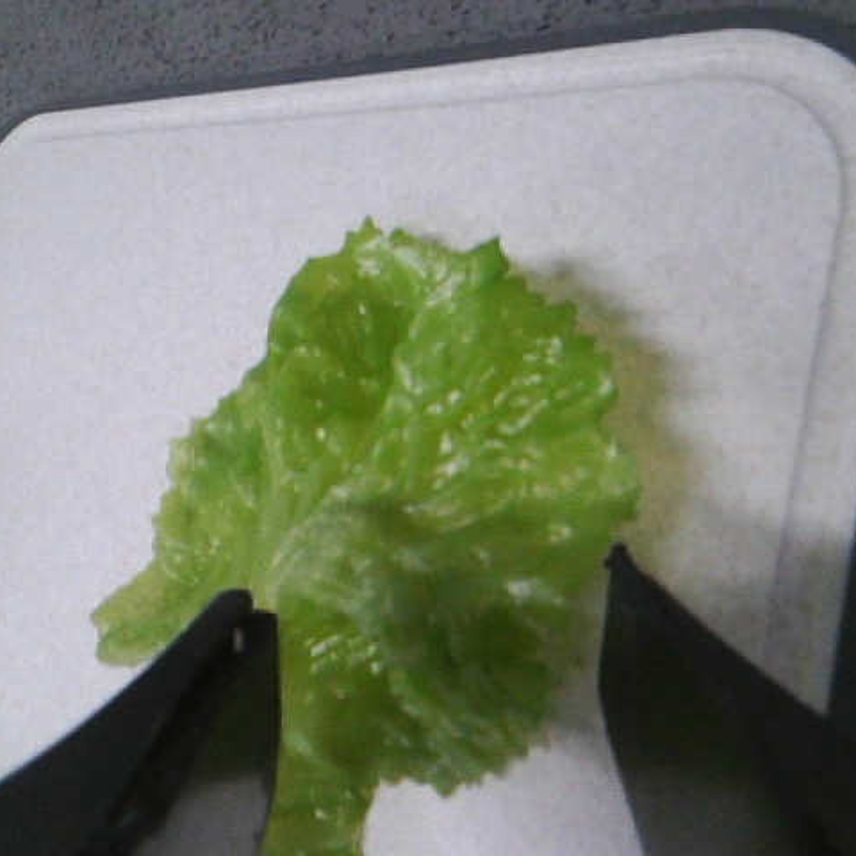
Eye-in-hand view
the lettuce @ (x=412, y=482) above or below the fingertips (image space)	Above.
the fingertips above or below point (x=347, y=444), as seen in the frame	Below.
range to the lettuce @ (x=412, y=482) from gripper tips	4.2 cm.
